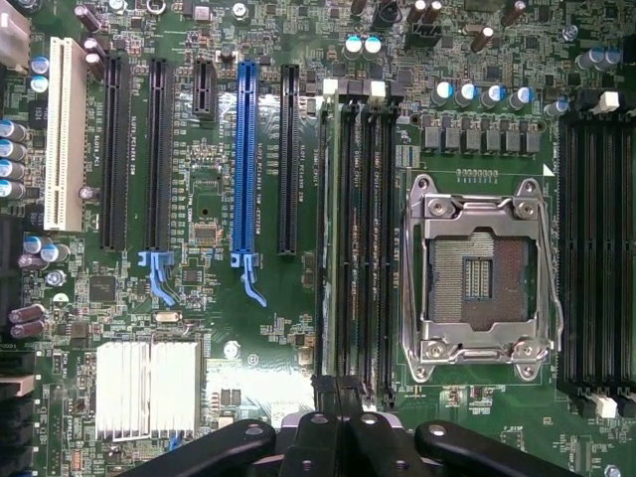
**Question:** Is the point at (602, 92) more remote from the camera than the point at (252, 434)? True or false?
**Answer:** true

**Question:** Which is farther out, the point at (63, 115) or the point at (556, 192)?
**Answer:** the point at (556, 192)

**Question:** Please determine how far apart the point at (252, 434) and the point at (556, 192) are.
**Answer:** 7.7 in

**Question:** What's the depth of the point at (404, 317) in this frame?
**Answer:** 7.7 in

